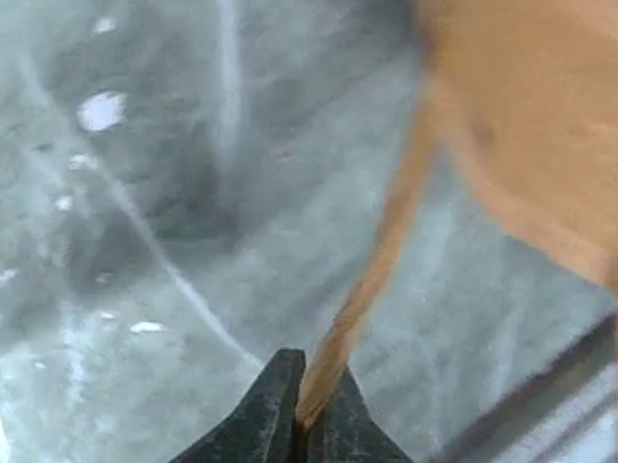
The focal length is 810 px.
Question: Camera distance of the point at x=439, y=414 in inches? Roughly is fine. Write numbers in words.
Answer: Nine inches

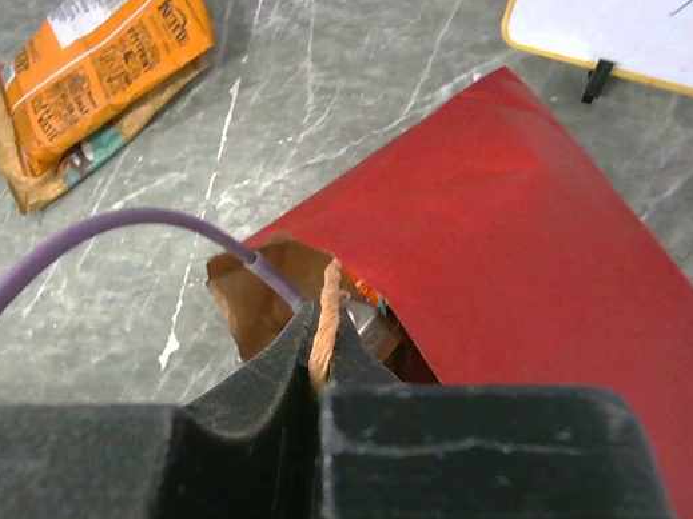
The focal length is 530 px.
Question: Camera distance of the point at x=370, y=128 in inches? Roughly is fine. Write numbers in words.
Answer: Twenty-one inches

